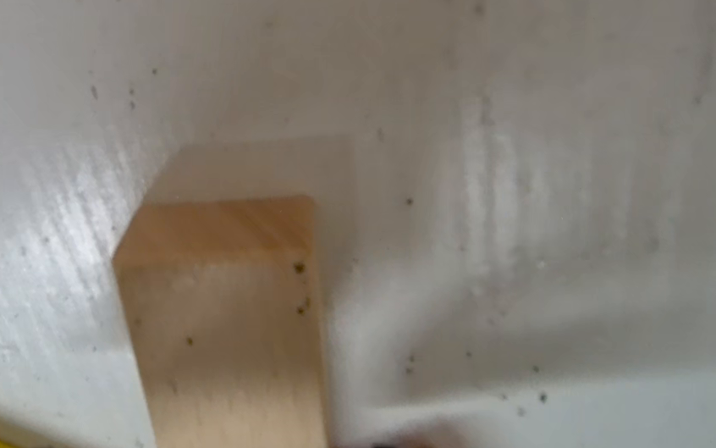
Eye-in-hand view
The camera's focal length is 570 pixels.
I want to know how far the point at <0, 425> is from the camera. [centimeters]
10.9 centimeters
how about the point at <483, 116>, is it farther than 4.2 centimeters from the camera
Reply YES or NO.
YES
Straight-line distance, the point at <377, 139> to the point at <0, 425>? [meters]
0.096 meters
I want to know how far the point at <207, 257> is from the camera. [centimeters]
8.0 centimeters
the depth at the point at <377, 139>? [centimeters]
8.8 centimeters
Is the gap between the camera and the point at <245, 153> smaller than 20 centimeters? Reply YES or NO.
YES
